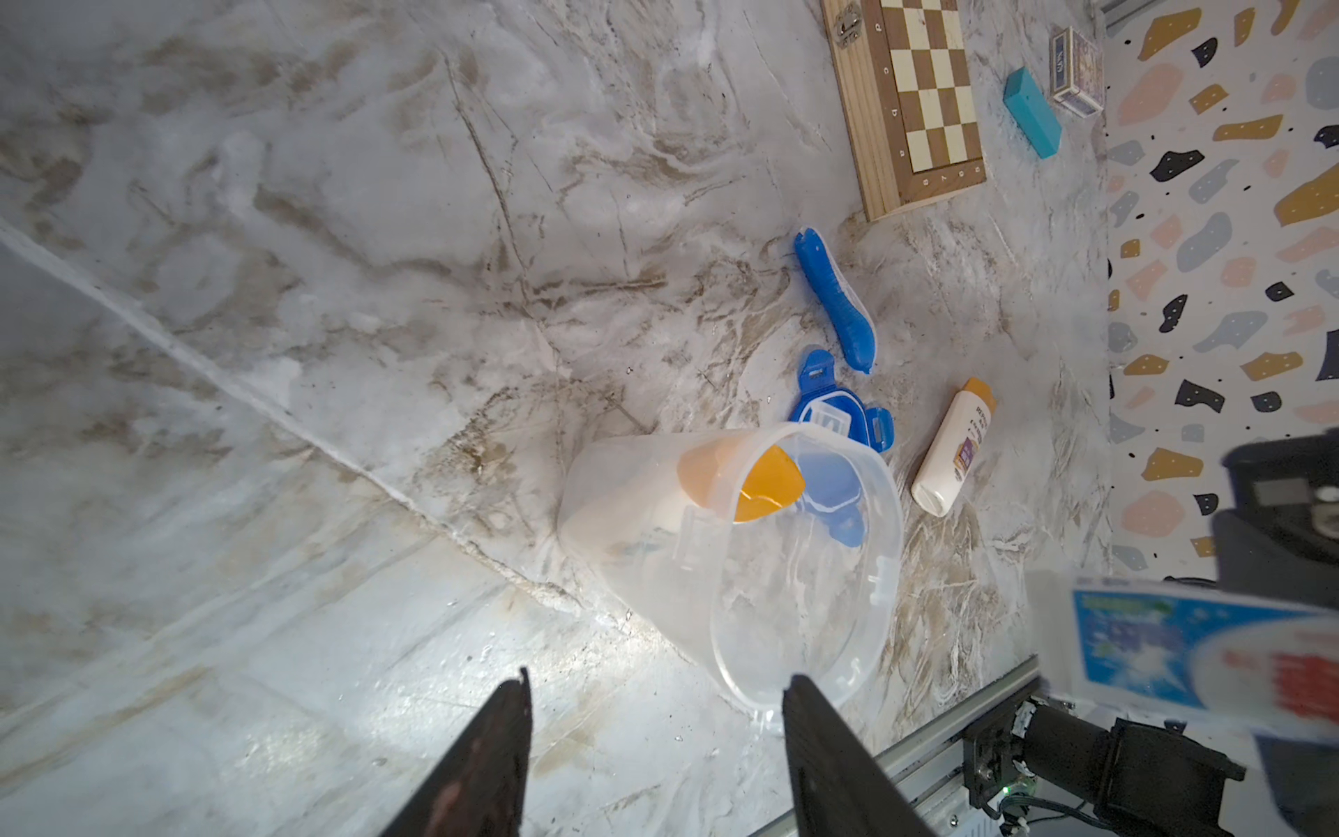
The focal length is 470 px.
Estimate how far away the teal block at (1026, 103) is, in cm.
47.5
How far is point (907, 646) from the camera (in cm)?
38.9
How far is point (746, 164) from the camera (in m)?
0.300
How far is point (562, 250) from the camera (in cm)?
24.0
